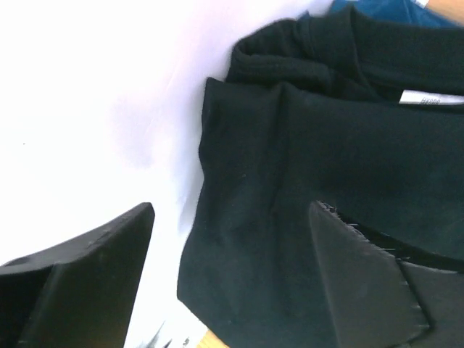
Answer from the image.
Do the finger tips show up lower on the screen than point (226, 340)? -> no
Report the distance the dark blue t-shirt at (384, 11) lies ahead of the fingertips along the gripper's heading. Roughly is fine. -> 4 in
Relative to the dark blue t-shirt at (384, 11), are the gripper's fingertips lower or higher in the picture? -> lower
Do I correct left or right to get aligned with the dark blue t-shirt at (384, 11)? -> right
